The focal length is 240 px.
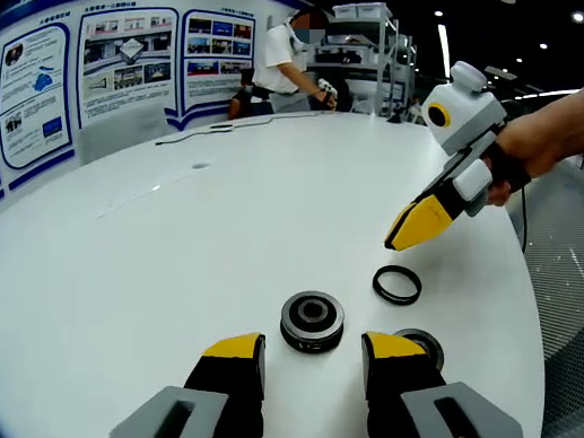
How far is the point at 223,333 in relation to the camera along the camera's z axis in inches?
6.03

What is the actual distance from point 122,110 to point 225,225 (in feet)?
6.706

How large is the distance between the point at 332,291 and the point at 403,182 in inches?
12.06

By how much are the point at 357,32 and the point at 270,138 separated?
8.256 feet

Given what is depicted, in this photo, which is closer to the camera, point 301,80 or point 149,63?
point 301,80

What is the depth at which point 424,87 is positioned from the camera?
3.681 meters

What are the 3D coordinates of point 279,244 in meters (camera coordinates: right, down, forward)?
(-0.013, 0.026, 0.246)

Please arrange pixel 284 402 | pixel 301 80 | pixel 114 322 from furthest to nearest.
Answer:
pixel 301 80, pixel 114 322, pixel 284 402

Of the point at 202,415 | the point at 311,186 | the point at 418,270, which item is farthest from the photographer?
the point at 311,186

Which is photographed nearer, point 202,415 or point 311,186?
point 202,415

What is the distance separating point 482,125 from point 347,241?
18.3 centimetres

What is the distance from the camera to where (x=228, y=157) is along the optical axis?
53.1 cm

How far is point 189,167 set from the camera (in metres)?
0.482

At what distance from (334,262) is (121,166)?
2.149ft

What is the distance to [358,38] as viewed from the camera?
2674mm

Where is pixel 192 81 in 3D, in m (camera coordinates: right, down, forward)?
(-0.997, -1.341, 1.928)

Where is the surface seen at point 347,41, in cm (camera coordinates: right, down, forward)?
(77.0, -268.4, 279.8)

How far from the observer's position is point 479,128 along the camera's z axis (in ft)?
0.495

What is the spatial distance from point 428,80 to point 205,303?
516.9cm

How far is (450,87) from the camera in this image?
16.2 centimetres

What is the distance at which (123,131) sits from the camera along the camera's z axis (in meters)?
0.788

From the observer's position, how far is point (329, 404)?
4.24 inches

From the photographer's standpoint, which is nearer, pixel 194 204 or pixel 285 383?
pixel 285 383
